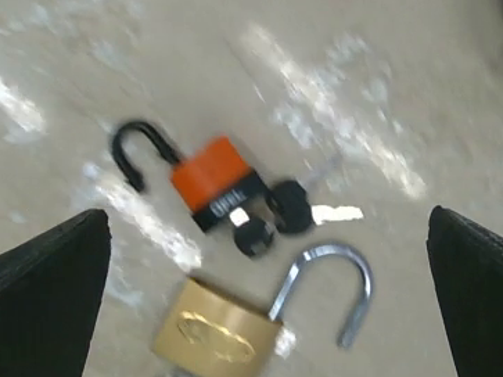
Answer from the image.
Question: Should the end effector go left or right so it's aligned with the black-headed key seen at <290, 209>?
Answer: Right.

Question: After a 2in push forward along its pointing axis, is the end effector still shy of the black-headed key seen at <290, 209>? Reply YES or NO.
Answer: YES.

